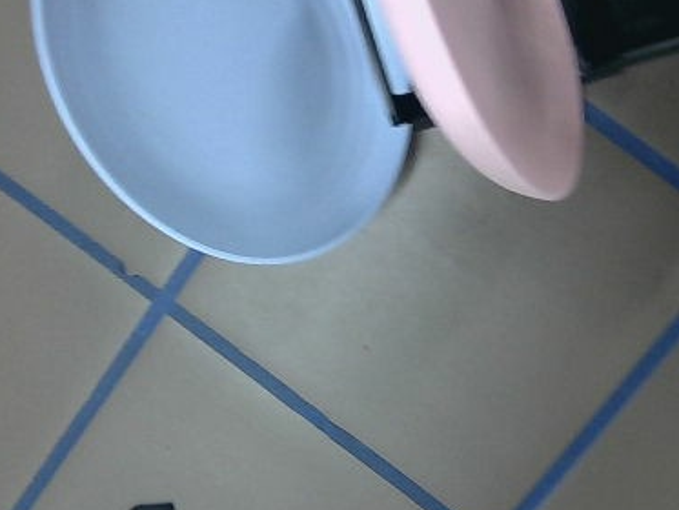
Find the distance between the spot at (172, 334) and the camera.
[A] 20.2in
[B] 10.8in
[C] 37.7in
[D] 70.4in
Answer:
A
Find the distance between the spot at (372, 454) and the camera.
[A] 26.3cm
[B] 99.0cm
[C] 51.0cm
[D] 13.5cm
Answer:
C
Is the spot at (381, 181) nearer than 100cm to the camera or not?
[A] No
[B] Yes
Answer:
B
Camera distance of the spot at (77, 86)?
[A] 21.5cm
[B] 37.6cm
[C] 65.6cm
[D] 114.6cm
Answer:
B
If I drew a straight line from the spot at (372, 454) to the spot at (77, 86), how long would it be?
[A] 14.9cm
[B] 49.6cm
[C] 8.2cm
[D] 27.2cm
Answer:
D
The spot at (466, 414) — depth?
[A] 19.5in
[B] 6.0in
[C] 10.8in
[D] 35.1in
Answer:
A
